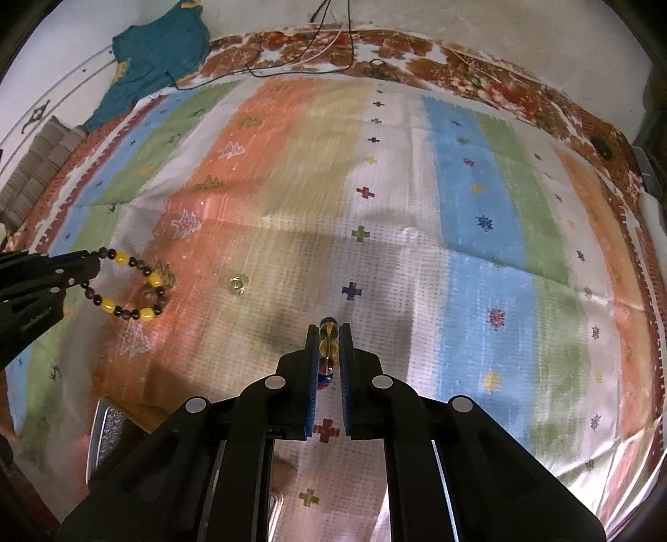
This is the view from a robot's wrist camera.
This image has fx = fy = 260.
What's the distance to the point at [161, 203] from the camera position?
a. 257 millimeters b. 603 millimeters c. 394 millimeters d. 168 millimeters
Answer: a.
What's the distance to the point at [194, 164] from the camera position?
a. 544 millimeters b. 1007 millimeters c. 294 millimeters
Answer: c.
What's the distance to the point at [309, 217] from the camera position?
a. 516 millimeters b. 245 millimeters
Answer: b.
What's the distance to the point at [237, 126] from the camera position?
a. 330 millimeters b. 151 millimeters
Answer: a.
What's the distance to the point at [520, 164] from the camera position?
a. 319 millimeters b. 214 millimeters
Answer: a.
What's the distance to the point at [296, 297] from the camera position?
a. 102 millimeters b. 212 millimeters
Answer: b.
